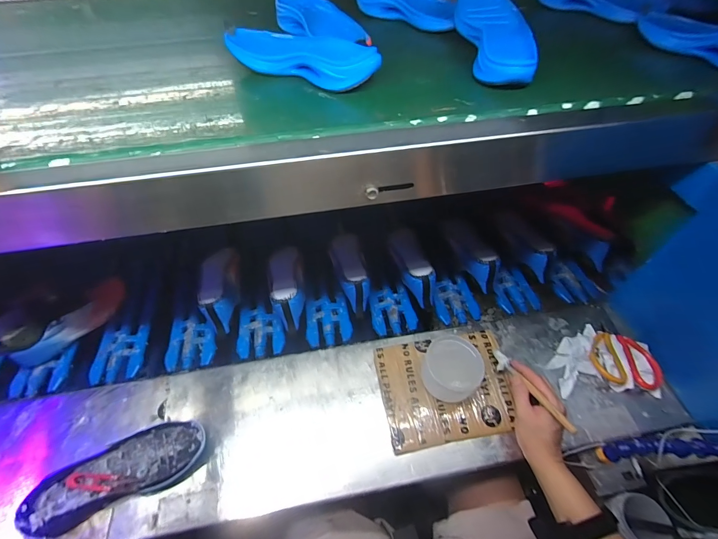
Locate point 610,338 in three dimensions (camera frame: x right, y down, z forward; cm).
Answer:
(48.5, 13.3, 63.8)

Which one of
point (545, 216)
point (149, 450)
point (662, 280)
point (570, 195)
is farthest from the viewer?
point (545, 216)

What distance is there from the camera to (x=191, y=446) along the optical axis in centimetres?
52.9

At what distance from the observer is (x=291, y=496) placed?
50.8 cm

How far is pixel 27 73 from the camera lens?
0.512 m

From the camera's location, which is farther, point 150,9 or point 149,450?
point 150,9

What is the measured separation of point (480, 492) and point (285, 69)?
0.881 meters

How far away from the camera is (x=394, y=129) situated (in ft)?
1.299

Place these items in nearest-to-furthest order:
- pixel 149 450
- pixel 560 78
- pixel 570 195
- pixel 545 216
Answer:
pixel 149 450
pixel 560 78
pixel 570 195
pixel 545 216

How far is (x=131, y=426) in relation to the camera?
0.566 meters

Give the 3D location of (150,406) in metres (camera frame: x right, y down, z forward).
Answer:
(-0.366, 0.240, 0.584)

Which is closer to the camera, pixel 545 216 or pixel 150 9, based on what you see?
pixel 150 9

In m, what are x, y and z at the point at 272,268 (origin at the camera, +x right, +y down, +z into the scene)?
(-0.187, -0.002, 0.719)

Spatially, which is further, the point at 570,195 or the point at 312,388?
the point at 570,195

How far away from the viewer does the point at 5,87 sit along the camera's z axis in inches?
18.91

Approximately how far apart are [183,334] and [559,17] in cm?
105.5

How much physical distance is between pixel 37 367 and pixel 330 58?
79.7 cm

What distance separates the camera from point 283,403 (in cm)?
58.1

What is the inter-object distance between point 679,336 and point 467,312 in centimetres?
42.0

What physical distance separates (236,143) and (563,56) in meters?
0.773

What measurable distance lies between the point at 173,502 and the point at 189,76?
0.634 m

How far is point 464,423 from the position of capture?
551 mm

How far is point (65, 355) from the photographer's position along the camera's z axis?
68.4 cm
